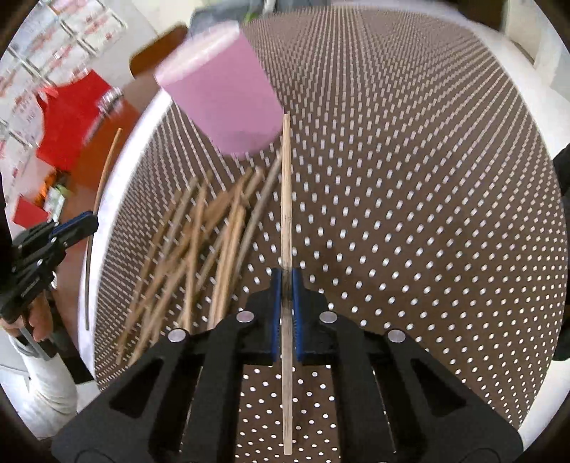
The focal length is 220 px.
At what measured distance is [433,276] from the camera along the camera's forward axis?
12.4 cm

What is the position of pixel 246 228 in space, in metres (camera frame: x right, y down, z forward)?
(-0.032, 0.007, 0.178)

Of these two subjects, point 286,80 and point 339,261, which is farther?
point 286,80

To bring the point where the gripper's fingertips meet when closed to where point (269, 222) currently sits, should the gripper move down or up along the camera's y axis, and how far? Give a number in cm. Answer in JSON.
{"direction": "up", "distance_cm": 3.5}

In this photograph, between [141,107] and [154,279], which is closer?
[154,279]

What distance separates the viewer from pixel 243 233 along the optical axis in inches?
6.99

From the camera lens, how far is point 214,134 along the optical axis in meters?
0.184

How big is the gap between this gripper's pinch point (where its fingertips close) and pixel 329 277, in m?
0.033

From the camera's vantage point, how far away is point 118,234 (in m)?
0.236

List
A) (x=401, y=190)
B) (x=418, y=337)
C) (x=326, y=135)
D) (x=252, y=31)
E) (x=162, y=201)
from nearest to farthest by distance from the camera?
1. (x=418, y=337)
2. (x=401, y=190)
3. (x=326, y=135)
4. (x=162, y=201)
5. (x=252, y=31)

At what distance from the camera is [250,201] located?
18.5 cm

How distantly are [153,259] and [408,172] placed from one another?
0.255 metres

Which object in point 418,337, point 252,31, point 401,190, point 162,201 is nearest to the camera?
point 418,337

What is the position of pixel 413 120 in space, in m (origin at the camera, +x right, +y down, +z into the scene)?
(0.119, -0.094, 0.167)

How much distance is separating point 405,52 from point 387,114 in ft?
0.488

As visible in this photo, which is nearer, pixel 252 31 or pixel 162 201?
pixel 162 201

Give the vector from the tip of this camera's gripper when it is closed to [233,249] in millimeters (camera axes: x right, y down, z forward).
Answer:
(-42, -13, 42)

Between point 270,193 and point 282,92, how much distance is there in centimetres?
13.4

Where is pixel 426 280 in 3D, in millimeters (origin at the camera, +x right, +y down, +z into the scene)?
(96, 41, 125)

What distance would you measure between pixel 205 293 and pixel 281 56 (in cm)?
31.8

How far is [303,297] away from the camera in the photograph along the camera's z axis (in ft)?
0.308

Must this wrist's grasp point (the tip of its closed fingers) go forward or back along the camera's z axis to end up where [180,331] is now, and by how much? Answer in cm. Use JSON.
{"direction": "back", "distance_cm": 6.3}

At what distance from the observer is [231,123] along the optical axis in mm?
169

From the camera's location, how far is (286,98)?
0.218 metres

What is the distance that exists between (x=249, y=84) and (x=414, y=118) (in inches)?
5.93

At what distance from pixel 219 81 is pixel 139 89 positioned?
0.546 m

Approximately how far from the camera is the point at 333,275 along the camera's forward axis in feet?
0.479
